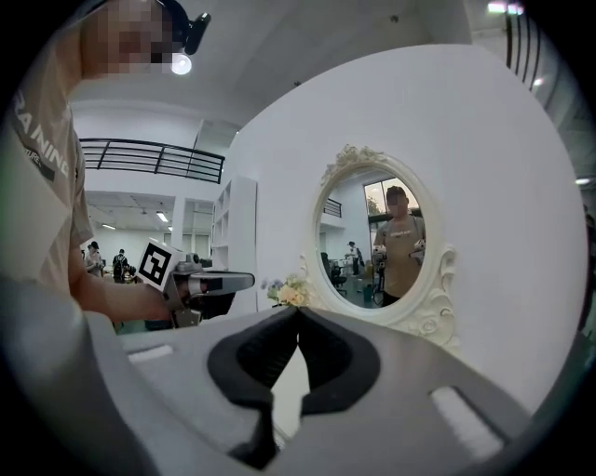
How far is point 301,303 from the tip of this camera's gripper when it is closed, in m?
0.62

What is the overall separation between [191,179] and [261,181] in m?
2.76

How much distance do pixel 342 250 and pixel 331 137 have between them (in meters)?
0.60

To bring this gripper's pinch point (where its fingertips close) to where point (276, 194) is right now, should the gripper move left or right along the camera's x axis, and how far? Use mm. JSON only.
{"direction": "left", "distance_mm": 162}

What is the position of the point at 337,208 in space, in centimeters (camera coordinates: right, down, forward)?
(19.0, -13.6, 65.4)

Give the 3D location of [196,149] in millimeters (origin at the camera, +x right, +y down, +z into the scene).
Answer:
(-2891, -2518, 3122)

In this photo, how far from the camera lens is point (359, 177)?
0.56 metres

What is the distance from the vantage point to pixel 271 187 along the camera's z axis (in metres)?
1.13

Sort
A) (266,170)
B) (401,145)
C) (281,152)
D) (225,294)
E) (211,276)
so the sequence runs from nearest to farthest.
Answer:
(211,276) < (225,294) < (401,145) < (281,152) < (266,170)

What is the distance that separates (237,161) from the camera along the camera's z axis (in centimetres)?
219.1

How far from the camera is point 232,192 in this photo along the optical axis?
123.1 centimetres

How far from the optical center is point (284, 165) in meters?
0.99

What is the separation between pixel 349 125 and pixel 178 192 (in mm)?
3602

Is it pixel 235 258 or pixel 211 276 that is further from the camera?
pixel 235 258

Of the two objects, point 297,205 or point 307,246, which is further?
point 297,205

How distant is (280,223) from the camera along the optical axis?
98.3cm

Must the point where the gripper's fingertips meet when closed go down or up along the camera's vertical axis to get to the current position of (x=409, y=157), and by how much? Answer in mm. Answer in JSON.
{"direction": "up", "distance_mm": 340}

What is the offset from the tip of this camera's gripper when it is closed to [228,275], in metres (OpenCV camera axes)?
(-0.103, 0.009, 0.099)

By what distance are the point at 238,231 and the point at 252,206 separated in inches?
11.26

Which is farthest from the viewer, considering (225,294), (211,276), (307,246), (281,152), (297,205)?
(281,152)

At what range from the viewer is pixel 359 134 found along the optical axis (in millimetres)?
531

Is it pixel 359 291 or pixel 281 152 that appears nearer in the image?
pixel 359 291

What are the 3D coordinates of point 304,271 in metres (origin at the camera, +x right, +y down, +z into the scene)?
(0.032, 0.187, 0.734)

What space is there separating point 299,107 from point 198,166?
11.047 ft

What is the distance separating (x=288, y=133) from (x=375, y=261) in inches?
44.50

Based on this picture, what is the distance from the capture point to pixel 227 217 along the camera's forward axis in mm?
1312

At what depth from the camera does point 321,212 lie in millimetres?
709
